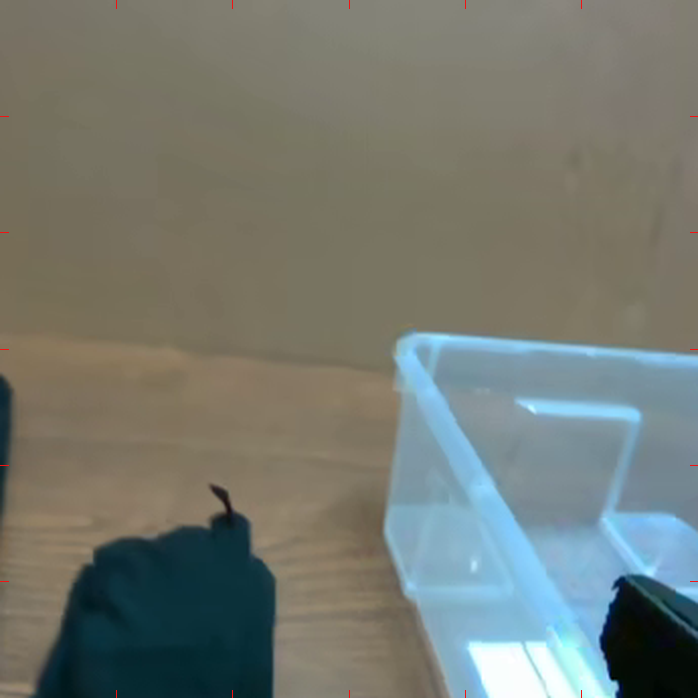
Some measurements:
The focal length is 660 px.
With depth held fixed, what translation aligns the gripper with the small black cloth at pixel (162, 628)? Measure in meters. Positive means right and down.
[-0.060, 0.176]
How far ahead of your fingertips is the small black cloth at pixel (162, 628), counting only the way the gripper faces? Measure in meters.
0.153
